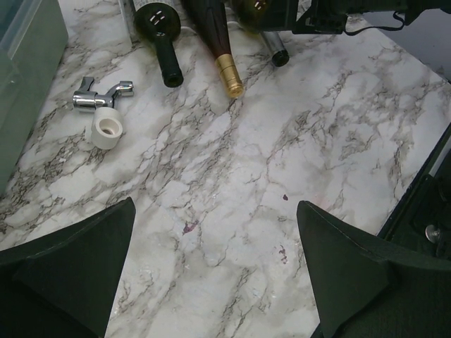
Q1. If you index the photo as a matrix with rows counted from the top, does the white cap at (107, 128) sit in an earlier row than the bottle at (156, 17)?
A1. no

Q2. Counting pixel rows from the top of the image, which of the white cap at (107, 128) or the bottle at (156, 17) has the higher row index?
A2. the white cap

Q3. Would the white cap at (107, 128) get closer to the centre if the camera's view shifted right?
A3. no

